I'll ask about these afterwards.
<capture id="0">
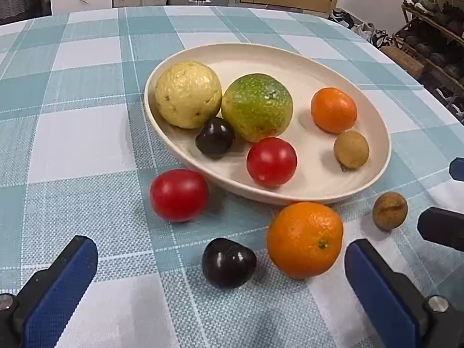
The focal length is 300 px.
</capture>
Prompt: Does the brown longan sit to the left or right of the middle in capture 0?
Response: Right

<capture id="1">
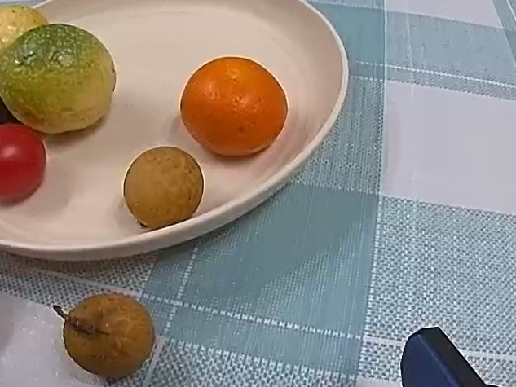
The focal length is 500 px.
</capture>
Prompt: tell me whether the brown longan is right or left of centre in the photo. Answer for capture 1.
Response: Left

